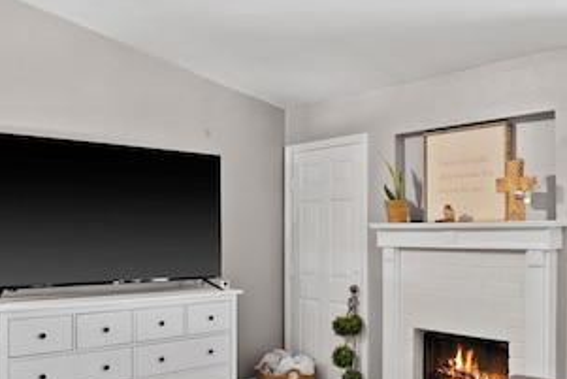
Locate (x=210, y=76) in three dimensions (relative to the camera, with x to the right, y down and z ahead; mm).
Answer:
(-522, -807, 4566)

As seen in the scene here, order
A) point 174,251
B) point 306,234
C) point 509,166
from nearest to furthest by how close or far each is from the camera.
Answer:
point 509,166 < point 174,251 < point 306,234

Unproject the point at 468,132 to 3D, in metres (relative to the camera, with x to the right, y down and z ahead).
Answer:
(1.16, -0.35, 3.72)

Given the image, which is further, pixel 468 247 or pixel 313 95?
pixel 313 95

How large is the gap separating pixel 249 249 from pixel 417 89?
1759 millimetres

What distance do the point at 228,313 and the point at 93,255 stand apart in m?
0.92

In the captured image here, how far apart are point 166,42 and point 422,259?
86.4 inches

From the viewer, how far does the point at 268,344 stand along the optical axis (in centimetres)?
477

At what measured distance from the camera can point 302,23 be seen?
3572mm

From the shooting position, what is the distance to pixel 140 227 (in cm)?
387

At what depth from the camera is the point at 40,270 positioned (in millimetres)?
3470

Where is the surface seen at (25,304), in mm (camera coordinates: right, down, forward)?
(-1342, 612, 3189)

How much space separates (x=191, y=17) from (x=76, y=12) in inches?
28.4

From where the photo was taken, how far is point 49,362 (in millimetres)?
3192

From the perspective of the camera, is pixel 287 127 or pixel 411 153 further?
pixel 287 127

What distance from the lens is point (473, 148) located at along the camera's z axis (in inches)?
145

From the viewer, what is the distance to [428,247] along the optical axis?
12.4 feet

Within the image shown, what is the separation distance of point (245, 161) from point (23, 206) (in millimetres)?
1762

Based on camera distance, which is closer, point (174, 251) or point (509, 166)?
point (509, 166)

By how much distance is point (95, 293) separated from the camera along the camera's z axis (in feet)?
12.5

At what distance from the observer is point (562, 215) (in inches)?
126

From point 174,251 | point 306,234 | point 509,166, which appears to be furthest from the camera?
point 306,234

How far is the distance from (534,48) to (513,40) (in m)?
0.14
